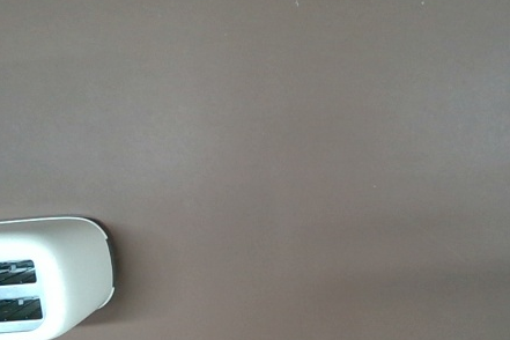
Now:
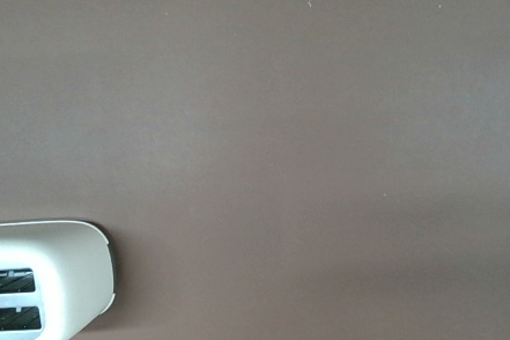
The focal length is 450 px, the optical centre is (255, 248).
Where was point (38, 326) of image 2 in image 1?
[40, 316]
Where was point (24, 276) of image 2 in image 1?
[26, 271]
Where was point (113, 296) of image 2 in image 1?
[113, 289]
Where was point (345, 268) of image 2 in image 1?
[337, 259]
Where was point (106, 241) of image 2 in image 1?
[105, 236]
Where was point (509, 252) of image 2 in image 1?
[497, 240]
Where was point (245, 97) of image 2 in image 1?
[237, 94]
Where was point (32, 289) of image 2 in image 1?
[34, 281]
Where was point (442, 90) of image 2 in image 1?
[427, 83]
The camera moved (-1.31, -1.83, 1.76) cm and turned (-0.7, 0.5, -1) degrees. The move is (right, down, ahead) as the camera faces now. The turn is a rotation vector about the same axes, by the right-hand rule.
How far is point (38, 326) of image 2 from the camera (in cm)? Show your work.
In image 1: (40, 316)
Lens distortion: small
Corrected for the turn = (40, 316) rotated by (0.7, -0.5, 1) degrees = (34, 307)
Disparity in y = 307 - 326 = -19 px
Pixels from centre = 307 - 248 = 59 px
Depth = (focal length · move down - pixels from centre · move ahead) / disparity = (450 · (-1.83) - 59 · 1.76) / (-19) = (-823.5 - 103.84) / (-19) = -927.34 / (-19) = 48.8 cm
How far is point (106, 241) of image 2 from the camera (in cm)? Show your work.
In image 1: (105, 236)
Lens distortion: small
Corrected for the turn = (105, 236) rotated by (0.7, -0.5, 1) degrees = (101, 228)
Disparity in y = 228 - 241 = -13 px
Pixels from centre = 228 - 248 = -20 px
Depth = (focal length · move down - pixels from centre · move ahead) / disparity = (450 · (-1.83) - (-20) · 1.76) / (-13) = (-823.5 - (-35.2)) / (-13) = -788.3 / (-13) = 60.6 cm
